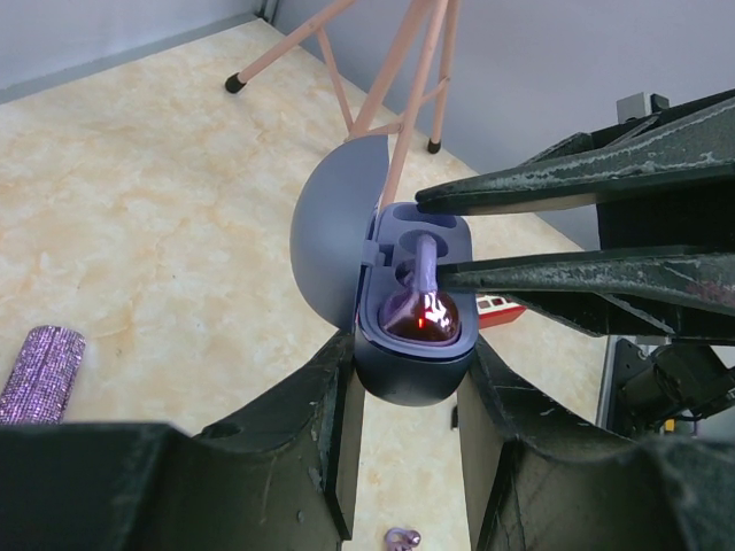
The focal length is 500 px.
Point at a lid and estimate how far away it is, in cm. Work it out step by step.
Location: (345, 184)
Opposite edges: (317, 311), (351, 141)
Apparent size = √((351 − 317)² + (311 − 141)²) = 173 px
True size ≈ 4.2 cm
Depth = focal length × true size / apparent size = 500 × 4.2 / 173 = 12.1 cm
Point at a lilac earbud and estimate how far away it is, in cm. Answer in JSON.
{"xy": [419, 312], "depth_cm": 10.6}
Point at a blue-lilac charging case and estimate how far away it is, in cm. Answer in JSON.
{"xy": [351, 243], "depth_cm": 10.8}
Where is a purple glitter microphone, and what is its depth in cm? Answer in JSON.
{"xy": [33, 398], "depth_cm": 31.7}
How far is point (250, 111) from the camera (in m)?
0.64
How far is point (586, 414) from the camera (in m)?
0.58
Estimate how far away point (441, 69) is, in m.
0.63
